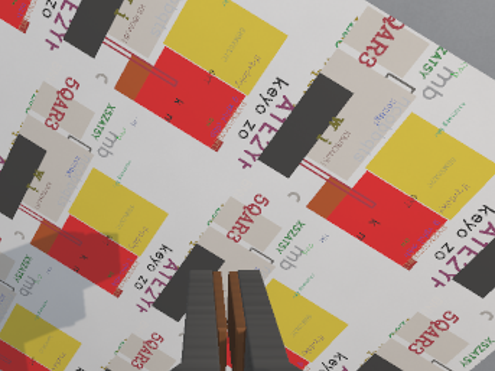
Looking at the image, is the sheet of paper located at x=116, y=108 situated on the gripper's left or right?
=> left
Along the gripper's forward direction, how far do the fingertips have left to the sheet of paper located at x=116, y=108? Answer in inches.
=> ~2.2 in
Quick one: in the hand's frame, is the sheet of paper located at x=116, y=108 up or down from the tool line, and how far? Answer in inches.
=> 1.3 in up
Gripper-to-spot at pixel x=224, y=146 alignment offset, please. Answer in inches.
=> 0.1 in to the right / 0.8 in up
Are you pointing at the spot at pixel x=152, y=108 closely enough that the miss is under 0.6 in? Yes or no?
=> no
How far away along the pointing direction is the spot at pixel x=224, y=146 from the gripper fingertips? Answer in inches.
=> ~1.9 in
